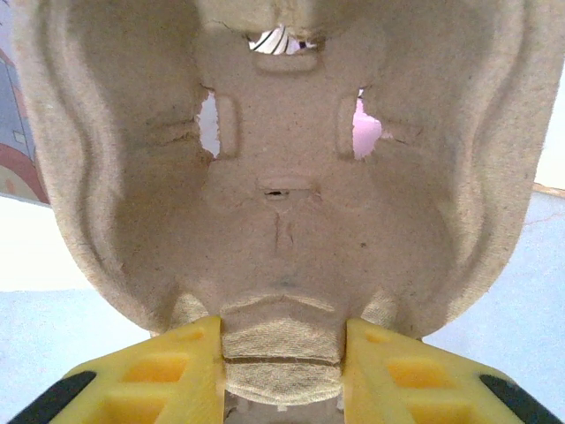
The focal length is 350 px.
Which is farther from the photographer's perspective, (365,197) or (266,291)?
(365,197)

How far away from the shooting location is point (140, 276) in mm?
88

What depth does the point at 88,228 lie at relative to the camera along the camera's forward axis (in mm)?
79

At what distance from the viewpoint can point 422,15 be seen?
8.3cm

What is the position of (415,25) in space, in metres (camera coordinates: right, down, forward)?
(0.034, -0.047, 0.086)

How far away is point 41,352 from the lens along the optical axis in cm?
35.0

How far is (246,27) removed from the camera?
99mm

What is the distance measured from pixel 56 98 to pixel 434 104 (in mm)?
84

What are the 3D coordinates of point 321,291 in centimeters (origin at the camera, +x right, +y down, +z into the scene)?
(1.1, 2.0, 9.0)

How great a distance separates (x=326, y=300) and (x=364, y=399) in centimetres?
2.6

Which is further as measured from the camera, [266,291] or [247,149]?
[247,149]

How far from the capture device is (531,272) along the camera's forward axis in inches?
11.90

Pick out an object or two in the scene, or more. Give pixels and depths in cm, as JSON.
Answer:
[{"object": "brown pulp cup carrier", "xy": [282, 177], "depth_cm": 11.7}]

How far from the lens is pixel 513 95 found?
6.9 cm

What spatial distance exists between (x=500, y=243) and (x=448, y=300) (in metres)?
0.02

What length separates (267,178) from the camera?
4.62 inches

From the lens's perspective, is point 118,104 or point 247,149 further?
point 247,149
